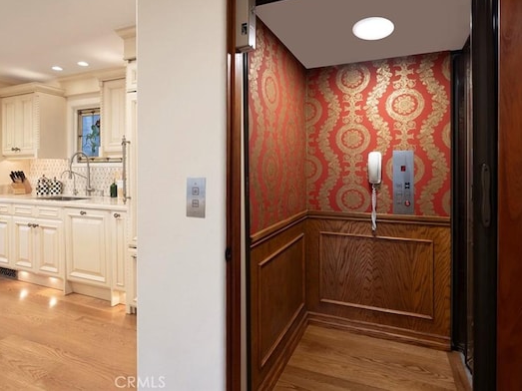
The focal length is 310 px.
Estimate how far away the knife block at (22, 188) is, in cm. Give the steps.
Edge pixels: (11, 187), (31, 187)
Actual size ≈ 26.5 cm
Size in pixels = 31 − 11 = 20 px
Distance from the camera = focal length × actual size / size in pixels = 310 × 26.5 / 20 = 410.8 cm
